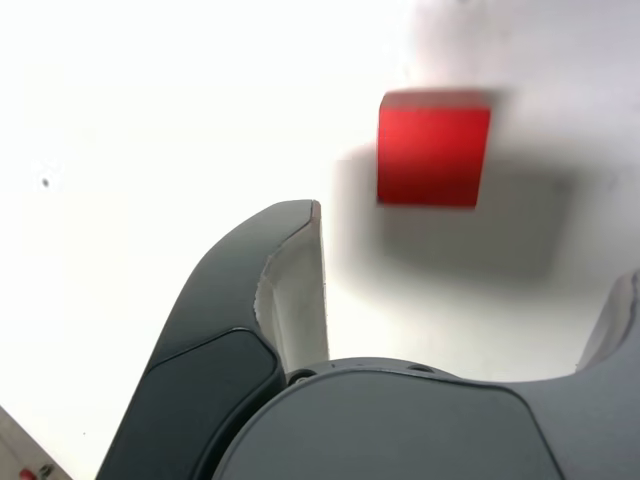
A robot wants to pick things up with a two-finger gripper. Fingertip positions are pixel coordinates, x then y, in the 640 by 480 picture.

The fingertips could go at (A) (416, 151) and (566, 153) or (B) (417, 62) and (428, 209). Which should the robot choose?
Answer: B

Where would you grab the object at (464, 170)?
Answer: [[359, 138], [501, 144]]

